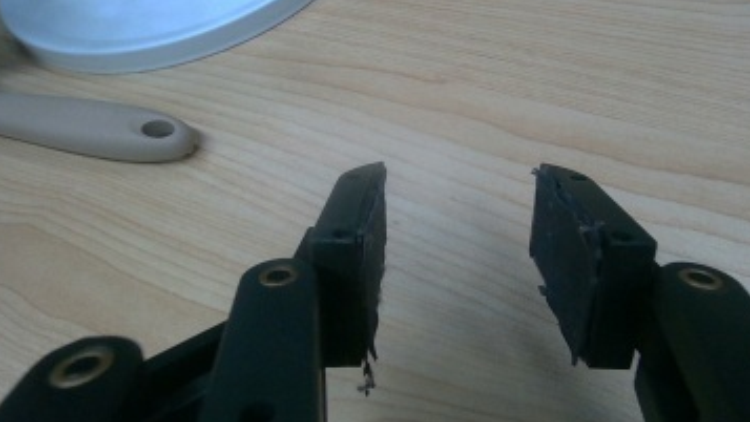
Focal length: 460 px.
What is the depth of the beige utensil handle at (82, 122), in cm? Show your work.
Real span ≈ 2.3 cm
Opposite edges: (78, 152), (86, 98)
Apparent span = √((86 - 78)² + (152 - 98)²) = 55 px
Distance from the camera = focal length · real span / apparent span = 460 · 2.3 / 55 = 19.2 cm
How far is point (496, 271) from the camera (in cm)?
14.3
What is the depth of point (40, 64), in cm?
23.5
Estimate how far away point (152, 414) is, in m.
0.06
